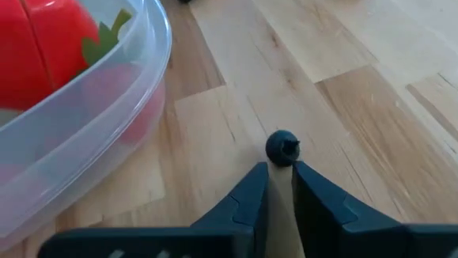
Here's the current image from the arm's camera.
Tell me how to nudge the arm so it's aiming right at the small dark berry near x=281, y=145.
Answer: Shift 1 millimetre to the left and 12 millimetres up.
